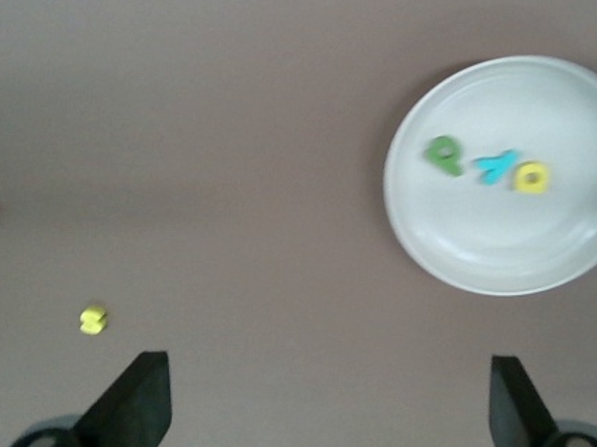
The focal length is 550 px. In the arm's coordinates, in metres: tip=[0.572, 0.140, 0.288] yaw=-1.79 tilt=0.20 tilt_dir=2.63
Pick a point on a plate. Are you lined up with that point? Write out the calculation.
Plate: pixel (516, 173)
Where the gripper would land: (374, 134)
Error right in the image ≈ 0.114 m
Error up in the image ≈ -0.030 m
Image right, in the arm's axes = (cos(yaw), sin(yaw)) = (cos(-1.79), sin(-1.79)) = (-0.217, -0.976)
Image up, in the arm's axes = (-sin(yaw), cos(yaw)) = (0.976, -0.217)
Move = error right * image right + error up * image up = 0.114 * (-0.217, -0.976) + (-0.030) * (0.976, -0.217) = (-0.054, -0.105) m
Target = tip + move = (0.572, 0.140) + (-0.054, -0.105) = (0.518, 0.035) m
Distance to move = sqrt((-0.054)^2 + (-0.105)^2) = 0.118 m
Lined up (within 0.02 m)? 0.118 >= 0.02, so no
